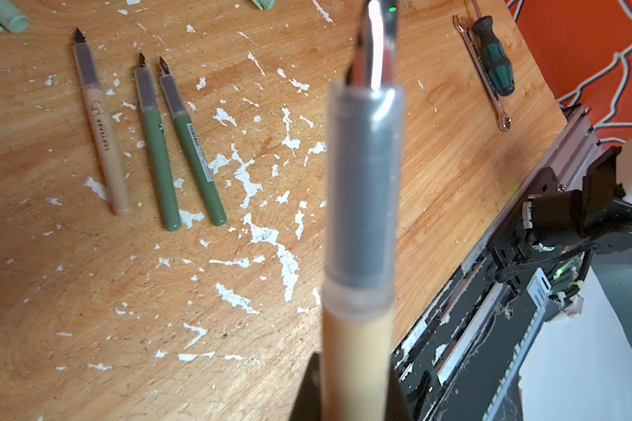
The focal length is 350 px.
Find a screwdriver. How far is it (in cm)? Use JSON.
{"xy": [497, 65], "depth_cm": 47.6}
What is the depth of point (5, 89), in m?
0.212
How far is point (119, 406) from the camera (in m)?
0.206
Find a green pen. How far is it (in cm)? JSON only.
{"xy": [180, 117], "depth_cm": 25.4}
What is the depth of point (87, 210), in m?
0.220
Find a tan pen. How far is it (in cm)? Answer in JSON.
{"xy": [98, 115], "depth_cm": 22.6}
